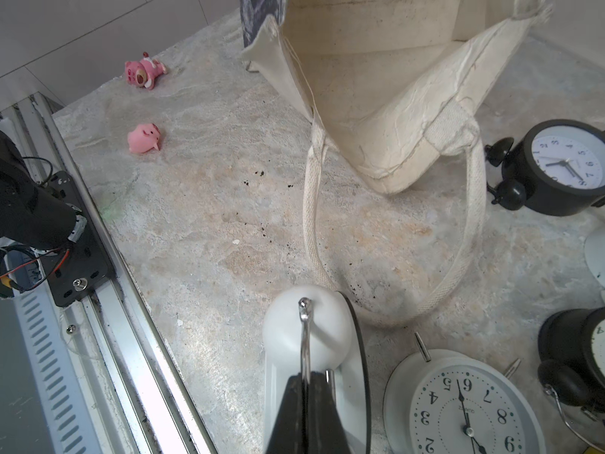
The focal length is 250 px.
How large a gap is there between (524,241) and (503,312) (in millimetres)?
89

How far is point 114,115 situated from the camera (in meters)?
0.474

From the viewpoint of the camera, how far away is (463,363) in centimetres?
20.4

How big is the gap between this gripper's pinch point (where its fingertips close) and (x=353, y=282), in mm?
213

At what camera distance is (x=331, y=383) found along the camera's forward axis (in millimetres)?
84

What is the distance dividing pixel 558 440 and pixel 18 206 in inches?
22.69

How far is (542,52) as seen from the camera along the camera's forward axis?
419 millimetres

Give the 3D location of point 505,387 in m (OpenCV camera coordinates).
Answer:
(0.167, 0.123, 0.198)

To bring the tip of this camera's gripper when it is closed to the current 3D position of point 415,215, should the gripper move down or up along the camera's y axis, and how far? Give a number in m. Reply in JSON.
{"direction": "up", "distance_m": 0.068}

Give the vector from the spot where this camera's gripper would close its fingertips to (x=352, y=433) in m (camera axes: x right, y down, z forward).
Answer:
(0.026, 0.058, 0.050)

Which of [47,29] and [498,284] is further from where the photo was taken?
[47,29]

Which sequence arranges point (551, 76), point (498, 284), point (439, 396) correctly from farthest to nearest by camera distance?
point (551, 76)
point (498, 284)
point (439, 396)

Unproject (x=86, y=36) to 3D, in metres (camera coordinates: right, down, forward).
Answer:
(-0.404, -0.332, 0.504)

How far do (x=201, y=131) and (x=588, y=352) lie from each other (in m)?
0.531

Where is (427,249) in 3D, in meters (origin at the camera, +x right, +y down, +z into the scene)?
(0.151, 0.027, 0.303)

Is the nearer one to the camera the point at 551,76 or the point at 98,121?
the point at 551,76

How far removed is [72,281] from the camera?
33.1 centimetres

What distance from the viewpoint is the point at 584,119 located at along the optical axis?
1.166 feet

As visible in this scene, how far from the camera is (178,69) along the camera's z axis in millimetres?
510

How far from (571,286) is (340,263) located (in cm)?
25.4

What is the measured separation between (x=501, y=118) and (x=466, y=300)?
0.881 feet

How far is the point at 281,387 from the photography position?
99 millimetres

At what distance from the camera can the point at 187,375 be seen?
0.279 metres

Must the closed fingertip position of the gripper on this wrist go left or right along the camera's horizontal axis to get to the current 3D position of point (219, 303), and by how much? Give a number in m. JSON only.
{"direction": "left", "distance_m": 0.103}

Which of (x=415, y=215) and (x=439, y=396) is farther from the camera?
(x=415, y=215)

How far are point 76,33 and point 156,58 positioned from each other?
13.0 cm

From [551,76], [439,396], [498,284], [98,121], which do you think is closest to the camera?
[439,396]
